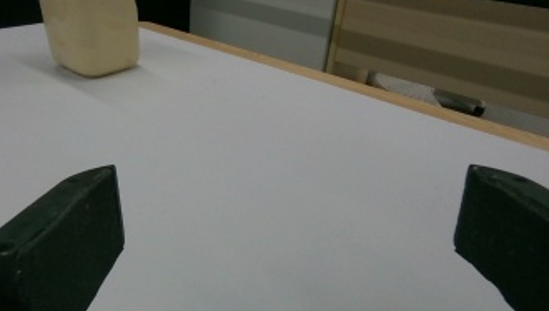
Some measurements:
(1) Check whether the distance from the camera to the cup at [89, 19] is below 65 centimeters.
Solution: yep
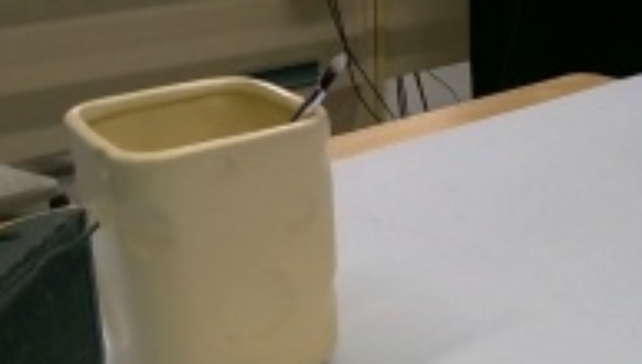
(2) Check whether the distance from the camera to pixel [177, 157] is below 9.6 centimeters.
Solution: nope
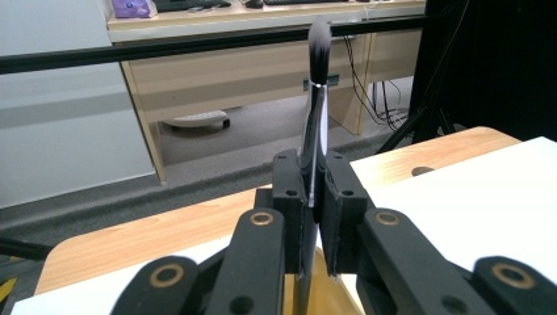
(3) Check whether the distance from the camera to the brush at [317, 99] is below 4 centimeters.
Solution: nope
